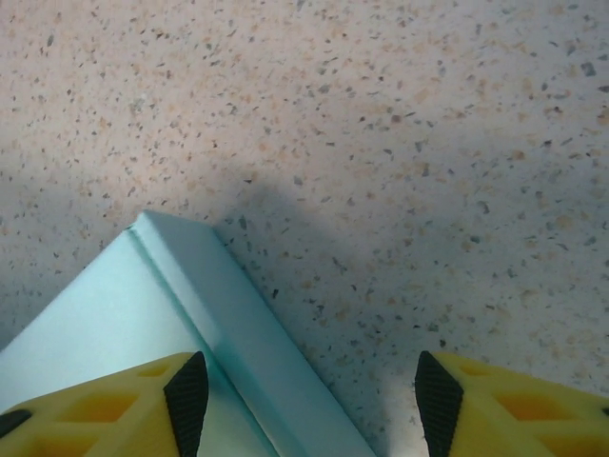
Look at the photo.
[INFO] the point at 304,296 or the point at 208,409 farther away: point at 304,296
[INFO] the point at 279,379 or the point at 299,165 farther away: point at 299,165
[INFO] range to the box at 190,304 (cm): 10
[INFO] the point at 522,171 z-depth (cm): 12
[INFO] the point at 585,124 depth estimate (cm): 11
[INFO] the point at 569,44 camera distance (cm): 12
